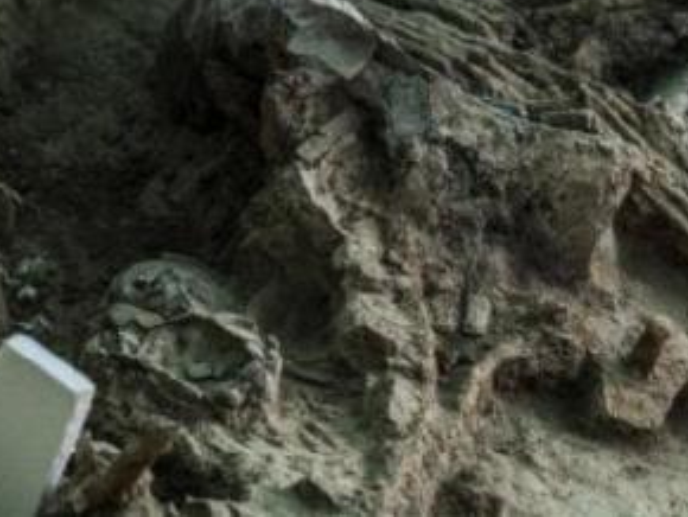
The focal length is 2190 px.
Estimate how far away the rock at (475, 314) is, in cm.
251.6
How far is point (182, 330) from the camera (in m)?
2.316
